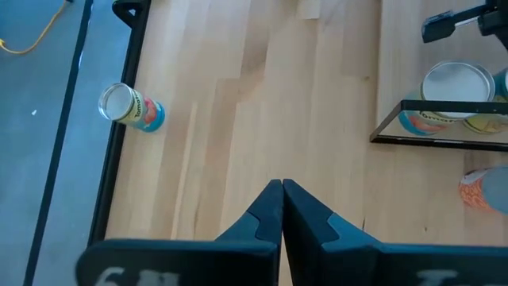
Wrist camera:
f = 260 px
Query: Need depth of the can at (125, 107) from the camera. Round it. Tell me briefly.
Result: Estimated at 0.44 metres.
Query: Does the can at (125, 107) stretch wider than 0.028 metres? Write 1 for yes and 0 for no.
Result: 1
